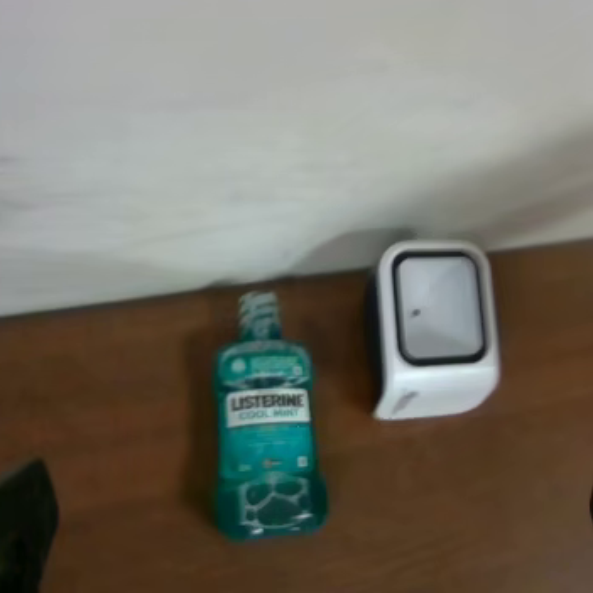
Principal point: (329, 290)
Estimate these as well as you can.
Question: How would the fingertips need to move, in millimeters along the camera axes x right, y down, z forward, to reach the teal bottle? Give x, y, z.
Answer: -42, 69, 284

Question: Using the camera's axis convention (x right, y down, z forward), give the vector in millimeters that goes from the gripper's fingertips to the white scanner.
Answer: 82, -5, 315

